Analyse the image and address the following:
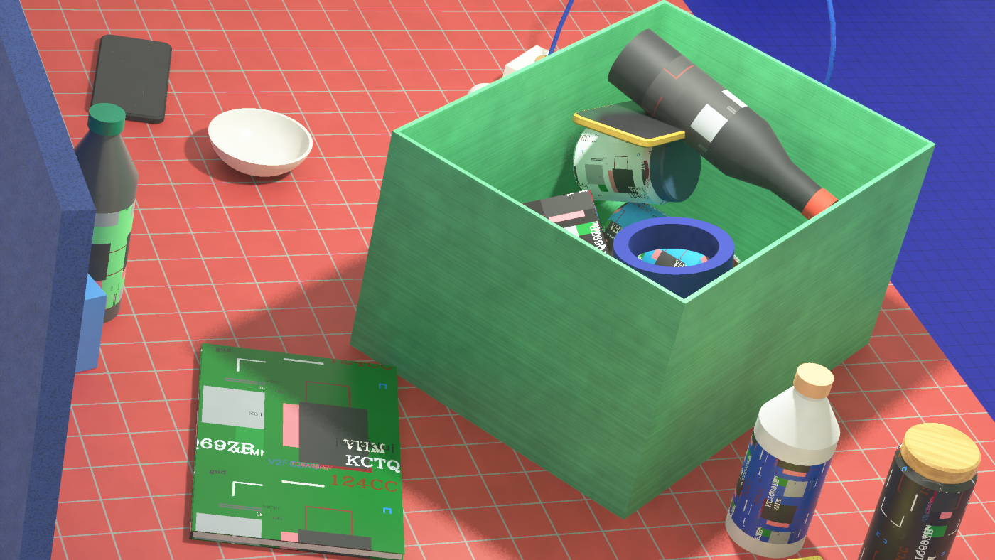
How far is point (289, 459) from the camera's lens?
2.14 meters

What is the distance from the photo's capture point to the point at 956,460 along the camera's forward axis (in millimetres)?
2081

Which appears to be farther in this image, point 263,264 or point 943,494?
point 263,264

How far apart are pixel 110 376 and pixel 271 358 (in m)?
0.14

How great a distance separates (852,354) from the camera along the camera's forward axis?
243.7cm

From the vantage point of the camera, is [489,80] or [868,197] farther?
[489,80]

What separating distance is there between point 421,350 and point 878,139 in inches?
18.18

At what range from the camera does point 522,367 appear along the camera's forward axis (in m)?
2.18

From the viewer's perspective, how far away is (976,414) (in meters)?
2.40

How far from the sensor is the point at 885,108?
186.88 inches

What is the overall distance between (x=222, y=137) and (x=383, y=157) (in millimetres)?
160

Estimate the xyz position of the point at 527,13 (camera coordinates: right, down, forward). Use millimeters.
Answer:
(33, -289, 2862)

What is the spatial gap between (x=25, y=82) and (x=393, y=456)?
0.64 metres

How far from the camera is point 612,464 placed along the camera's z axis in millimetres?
2157

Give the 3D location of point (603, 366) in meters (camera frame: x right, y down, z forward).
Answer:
(0.085, 0.069, 2.126)

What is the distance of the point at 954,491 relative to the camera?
81.85 inches

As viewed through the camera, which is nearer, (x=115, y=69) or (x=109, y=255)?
(x=109, y=255)
